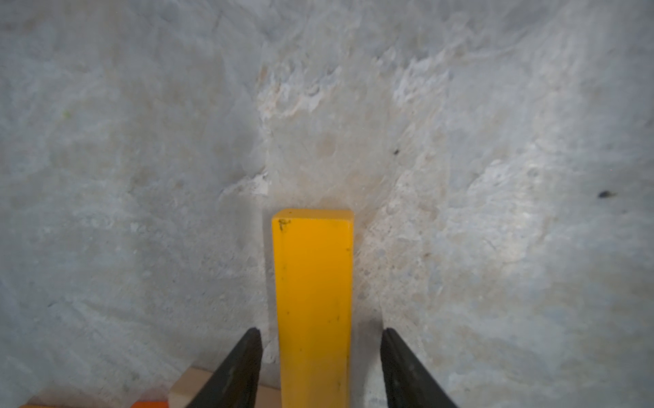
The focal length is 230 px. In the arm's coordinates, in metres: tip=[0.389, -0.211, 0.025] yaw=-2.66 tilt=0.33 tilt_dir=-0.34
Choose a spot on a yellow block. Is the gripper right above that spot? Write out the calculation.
Yellow block: pixel (312, 234)
Where the gripper would land: (323, 336)
Error right in the image: about -0.003 m
Error up in the image: about 0.044 m
Image right, in the arm's axes = (cos(yaw), sin(yaw)) = (cos(-2.66), sin(-2.66)) = (-0.886, -0.463)
Image up, in the arm's axes = (-sin(yaw), cos(yaw)) = (0.463, -0.886)
Move = error right * image right + error up * image up = -0.003 * (-0.886, -0.463) + 0.044 * (0.463, -0.886) = (0.023, -0.038) m
Goal = tip + move = (0.389, -0.211) + (0.023, -0.038) = (0.412, -0.249) m
Distance to move = sqrt(0.023^2 + (-0.038)^2) = 0.044 m
Lined up (within 0.02 m)? 0.044 >= 0.02, so no
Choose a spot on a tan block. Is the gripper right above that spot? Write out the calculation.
Tan block: pixel (194, 378)
Where the gripper would land: (323, 336)
Error right in the image: about -0.069 m
Error up in the image: about -0.036 m
Image right, in the arm's axes = (cos(yaw), sin(yaw)) = (cos(-2.66), sin(-2.66)) = (-0.886, -0.463)
Image up, in the arm's axes = (-sin(yaw), cos(yaw)) = (0.463, -0.886)
Move = error right * image right + error up * image up = -0.069 * (-0.886, -0.463) + (-0.036) * (0.463, -0.886) = (0.044, 0.064) m
Goal = tip + move = (0.389, -0.211) + (0.044, 0.064) = (0.433, -0.147) m
Distance to move = sqrt(0.044^2 + 0.064^2) = 0.078 m
Lined up (within 0.02 m)? 0.078 >= 0.02, so no
